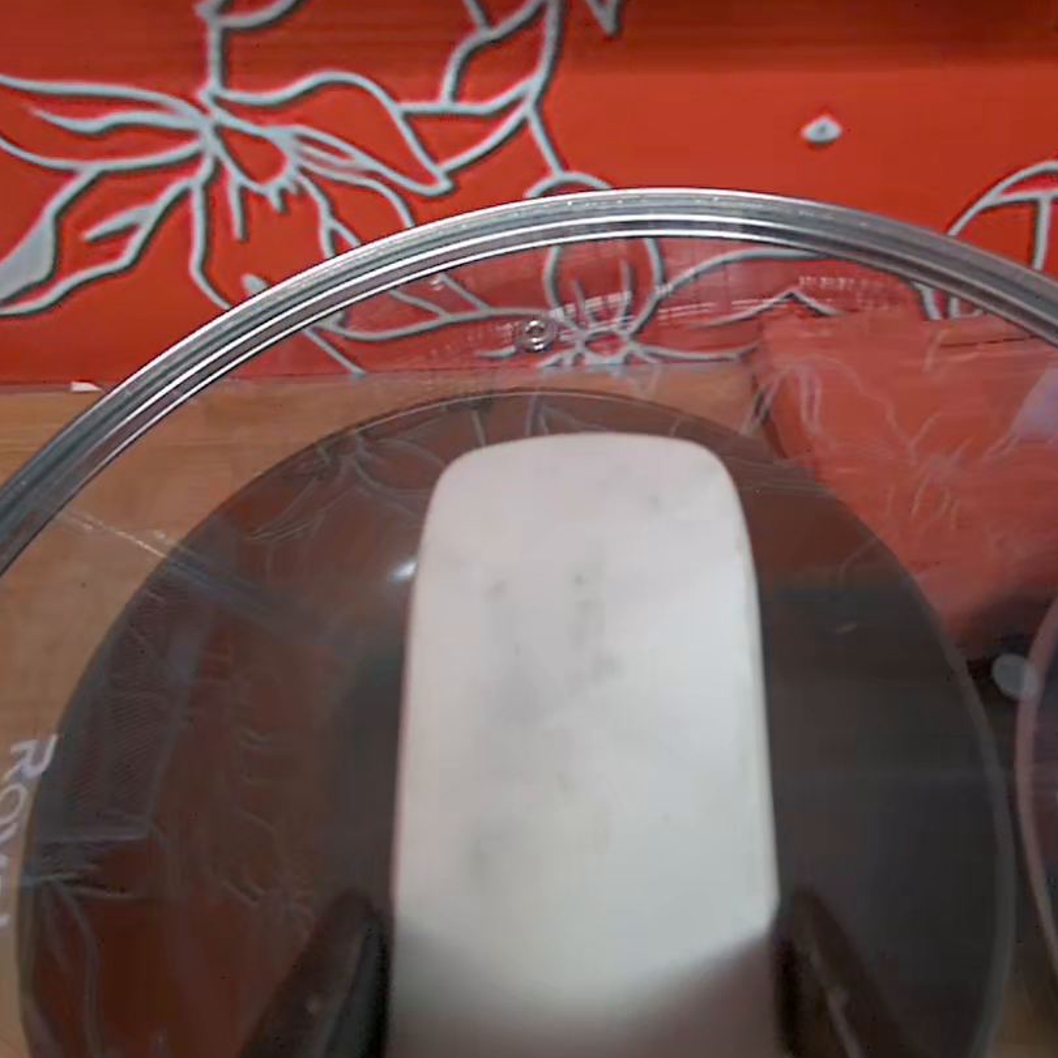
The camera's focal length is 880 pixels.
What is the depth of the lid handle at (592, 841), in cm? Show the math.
Physical size ≈ 3.8 cm
Edges: (393, 841), (775, 841)
Size in the image = 775 - 393 = 382 px
Distance = focal length · physical size / size in the image = 880 · 3.8 / 382 = 8.8 cm
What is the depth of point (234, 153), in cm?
46.7
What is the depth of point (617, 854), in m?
0.087
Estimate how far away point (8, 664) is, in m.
0.158
